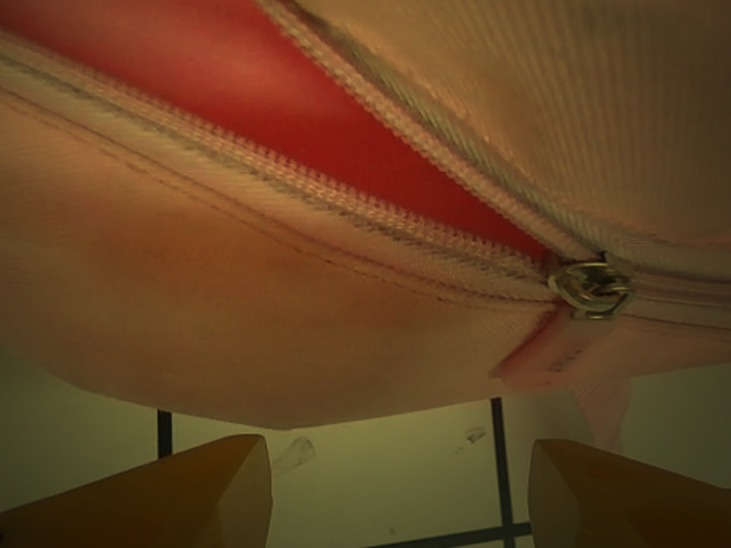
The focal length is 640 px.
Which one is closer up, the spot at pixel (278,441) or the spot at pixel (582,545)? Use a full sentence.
In the depth comparison of the spot at pixel (278,441) and the spot at pixel (582,545), the closer one is the spot at pixel (582,545).
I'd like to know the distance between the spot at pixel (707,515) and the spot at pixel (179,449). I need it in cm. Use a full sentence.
The estimated distance from the spot at pixel (179,449) to the spot at pixel (707,515) is 14.1 centimetres.
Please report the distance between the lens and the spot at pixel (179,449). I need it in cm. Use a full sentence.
The distance between the lens and the spot at pixel (179,449) is 17.8 centimetres.
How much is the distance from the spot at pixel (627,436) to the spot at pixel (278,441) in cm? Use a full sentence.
distance from the spot at pixel (627,436) to the spot at pixel (278,441) is roughly 11.2 centimetres
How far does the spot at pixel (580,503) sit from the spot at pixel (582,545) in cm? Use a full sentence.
Measured in 3D, the distance from the spot at pixel (582,545) to the spot at pixel (580,503) is 0.5 centimetres.
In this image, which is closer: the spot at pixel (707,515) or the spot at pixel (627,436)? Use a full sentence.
Of the spot at pixel (707,515) and the spot at pixel (627,436), the camera is closer to the spot at pixel (707,515).
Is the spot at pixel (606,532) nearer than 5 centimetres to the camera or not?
no
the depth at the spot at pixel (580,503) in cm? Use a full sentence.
Relative to the camera, the spot at pixel (580,503) sits at a depth of 7.2 centimetres.
